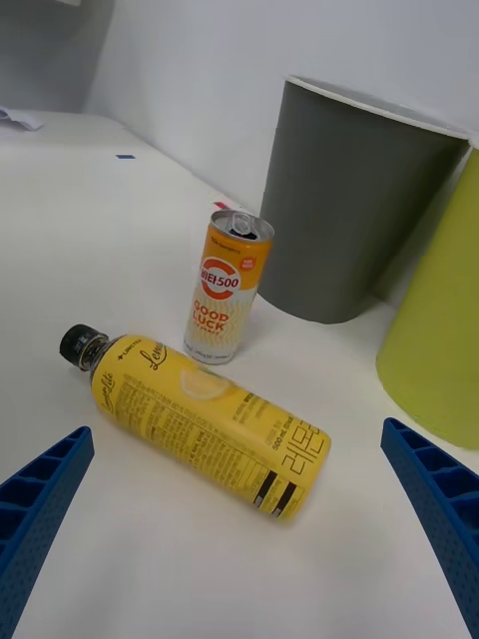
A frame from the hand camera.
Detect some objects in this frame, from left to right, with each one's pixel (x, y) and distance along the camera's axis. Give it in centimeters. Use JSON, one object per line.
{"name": "orange and white can", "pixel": [238, 245], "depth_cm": 29.2}
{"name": "yellow plastic bottle", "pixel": [271, 458], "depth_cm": 23.6}
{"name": "gray bin", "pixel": [351, 175], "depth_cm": 35.4}
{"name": "lime green bin", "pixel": [427, 361], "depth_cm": 35.0}

